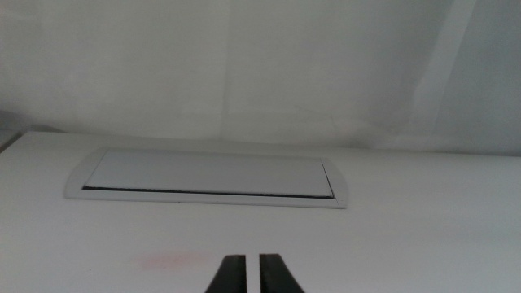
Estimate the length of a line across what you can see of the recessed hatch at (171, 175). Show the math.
Actual span ≈ 34.4 cm
Opposite edges: (72, 172), (344, 182)
Span in the image = sqrt((344 - 72)^2 + (182 - 172)^2) = 272 px
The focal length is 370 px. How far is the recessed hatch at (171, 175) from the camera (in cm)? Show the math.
Depth = focal length * actual span / span in the image = 370 * 34.4 / 272 = 46.8 cm
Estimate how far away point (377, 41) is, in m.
0.500
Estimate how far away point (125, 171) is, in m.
0.466
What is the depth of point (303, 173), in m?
0.499
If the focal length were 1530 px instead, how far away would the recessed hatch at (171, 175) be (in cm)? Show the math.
Depth = focal length * actual span / span in the image = 1530 * 34.4 / 272 = 193.5 cm
